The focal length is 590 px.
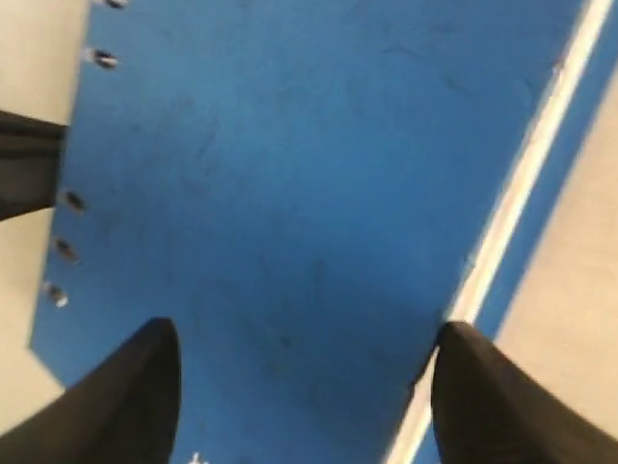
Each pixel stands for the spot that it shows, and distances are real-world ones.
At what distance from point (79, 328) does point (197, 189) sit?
70 mm

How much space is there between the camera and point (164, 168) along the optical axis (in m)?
0.16

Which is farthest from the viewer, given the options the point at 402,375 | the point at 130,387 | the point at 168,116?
the point at 168,116

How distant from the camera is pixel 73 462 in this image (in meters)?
0.07

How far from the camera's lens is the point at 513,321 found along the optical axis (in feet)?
0.46

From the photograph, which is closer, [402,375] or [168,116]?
[402,375]

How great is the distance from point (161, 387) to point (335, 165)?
5.6 centimetres

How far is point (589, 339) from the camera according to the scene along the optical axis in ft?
0.43

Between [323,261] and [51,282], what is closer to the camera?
[323,261]

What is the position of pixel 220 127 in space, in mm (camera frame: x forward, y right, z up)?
(146, -22, 26)

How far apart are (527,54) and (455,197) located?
28 mm

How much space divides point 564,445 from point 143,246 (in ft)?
0.40

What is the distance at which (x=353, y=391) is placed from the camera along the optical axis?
129mm

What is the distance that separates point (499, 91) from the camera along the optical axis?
0.10 m

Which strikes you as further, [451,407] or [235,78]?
[235,78]

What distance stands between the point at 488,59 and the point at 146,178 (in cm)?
9.9

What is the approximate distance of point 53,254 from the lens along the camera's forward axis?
19.4cm

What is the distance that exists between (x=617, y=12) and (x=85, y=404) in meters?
0.12

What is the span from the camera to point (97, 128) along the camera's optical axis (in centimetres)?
17.6

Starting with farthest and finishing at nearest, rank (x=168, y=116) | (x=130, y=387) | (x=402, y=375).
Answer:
(x=168, y=116)
(x=402, y=375)
(x=130, y=387)

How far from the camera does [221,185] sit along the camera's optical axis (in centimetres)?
14.7

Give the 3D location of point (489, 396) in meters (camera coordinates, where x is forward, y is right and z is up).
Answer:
(0.091, 0.027, -0.025)

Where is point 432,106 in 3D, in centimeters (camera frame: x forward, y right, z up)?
(11.2, 2.4, 2.4)
